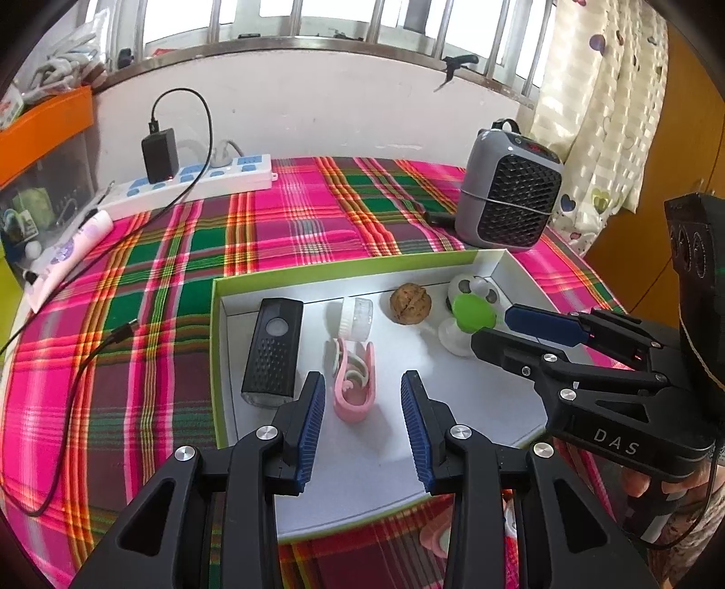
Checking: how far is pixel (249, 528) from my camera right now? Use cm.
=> approx. 4.2 centimetres
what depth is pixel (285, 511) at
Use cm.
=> approx. 10.7 centimetres
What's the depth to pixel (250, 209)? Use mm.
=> approx. 277 millimetres
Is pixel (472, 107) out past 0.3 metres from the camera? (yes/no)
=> yes
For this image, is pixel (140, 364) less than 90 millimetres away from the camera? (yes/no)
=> no
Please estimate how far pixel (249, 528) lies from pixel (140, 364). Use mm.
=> approx. 162 millimetres
